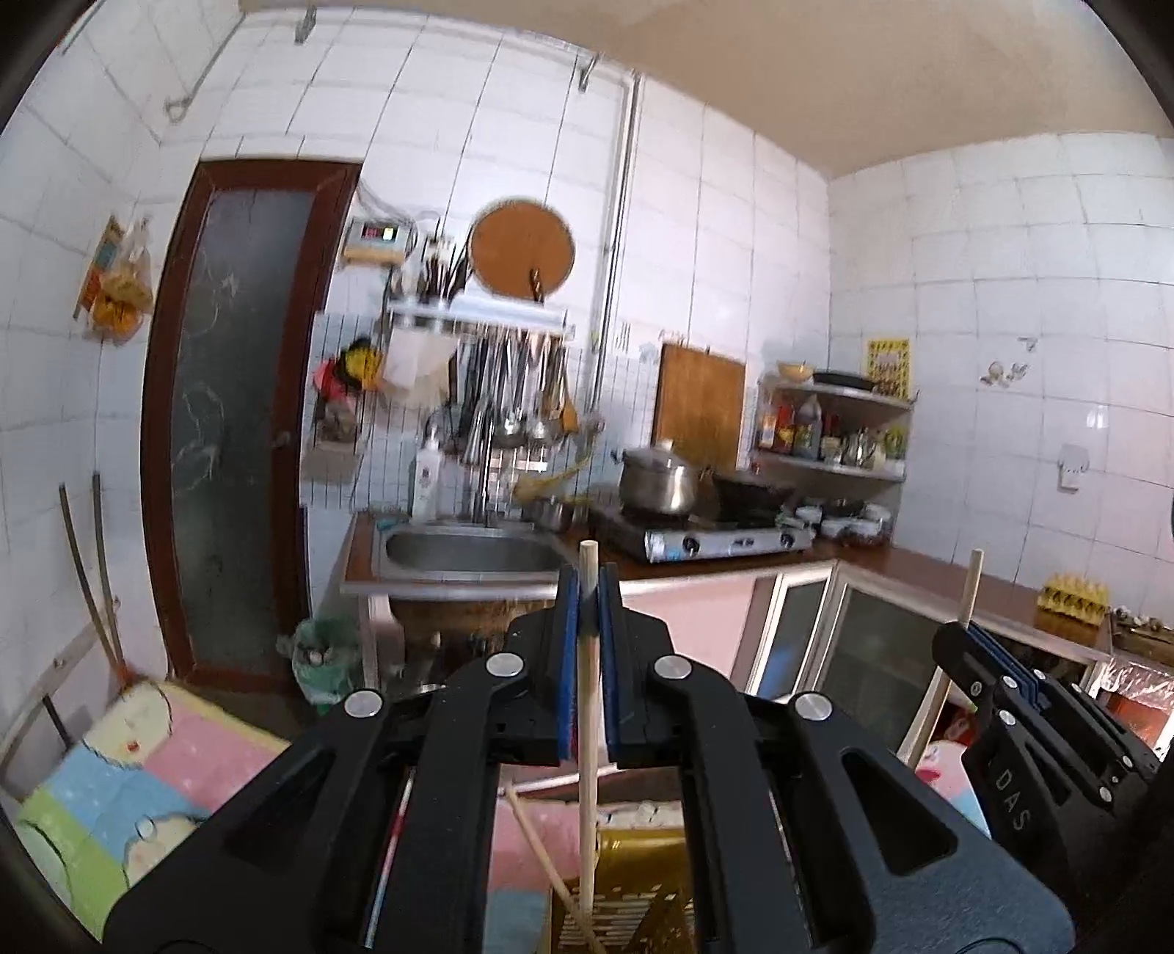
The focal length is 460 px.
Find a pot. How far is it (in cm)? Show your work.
Location: (658, 481)
Endpoints: (622, 472), (697, 481)
Size in pixels = sqrt((697 - 622)^2 + (481 - 472)^2) = 76 px
Physical size ≈ 22.2 cm
Distance = focal length * physical size / size in pixels = 460 * 22.2 / 76 = 134.4 cm
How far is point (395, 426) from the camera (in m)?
1.31
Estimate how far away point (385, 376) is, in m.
1.12
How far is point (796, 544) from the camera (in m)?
1.39
